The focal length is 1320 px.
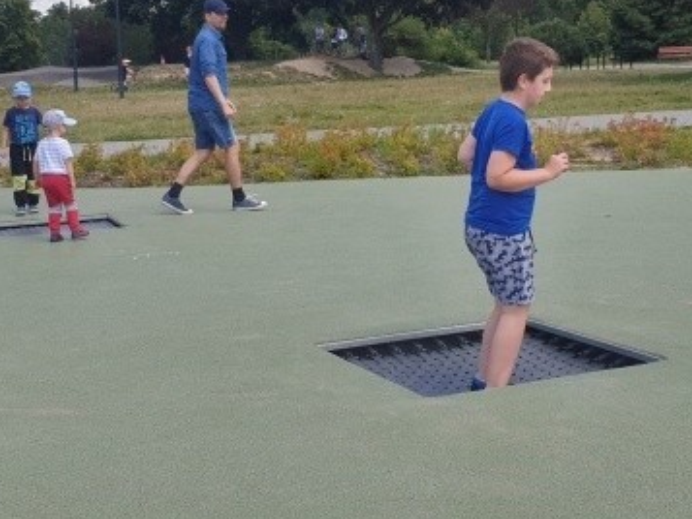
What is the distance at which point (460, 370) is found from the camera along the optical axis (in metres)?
5.84

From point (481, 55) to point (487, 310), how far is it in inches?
2807

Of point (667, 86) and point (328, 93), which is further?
point (328, 93)

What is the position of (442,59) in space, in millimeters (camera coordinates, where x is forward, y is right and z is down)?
(66984, 4962, -10260)

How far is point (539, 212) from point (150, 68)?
4872cm

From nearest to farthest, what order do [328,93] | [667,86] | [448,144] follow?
[448,144], [667,86], [328,93]

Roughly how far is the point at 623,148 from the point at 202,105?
5.78 metres

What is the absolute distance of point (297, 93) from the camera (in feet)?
130

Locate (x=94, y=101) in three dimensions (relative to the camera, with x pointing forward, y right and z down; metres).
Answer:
(38.29, -7.33, -4.60)

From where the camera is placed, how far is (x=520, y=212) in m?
5.01

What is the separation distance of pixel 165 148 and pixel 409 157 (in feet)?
14.9

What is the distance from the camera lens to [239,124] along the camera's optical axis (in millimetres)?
23357

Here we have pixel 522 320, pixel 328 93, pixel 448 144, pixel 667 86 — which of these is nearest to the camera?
pixel 522 320

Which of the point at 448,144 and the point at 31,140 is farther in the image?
the point at 448,144

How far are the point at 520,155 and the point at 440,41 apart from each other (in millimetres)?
63055

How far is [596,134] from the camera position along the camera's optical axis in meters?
16.3

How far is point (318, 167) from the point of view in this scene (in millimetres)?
14245

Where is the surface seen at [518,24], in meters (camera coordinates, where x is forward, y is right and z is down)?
(72.90, 9.64, -13.14)

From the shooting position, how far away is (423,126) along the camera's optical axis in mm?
20015

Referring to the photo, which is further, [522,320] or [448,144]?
[448,144]

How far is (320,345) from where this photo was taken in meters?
6.11

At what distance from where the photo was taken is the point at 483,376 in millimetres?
5365

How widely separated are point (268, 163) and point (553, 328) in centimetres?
851
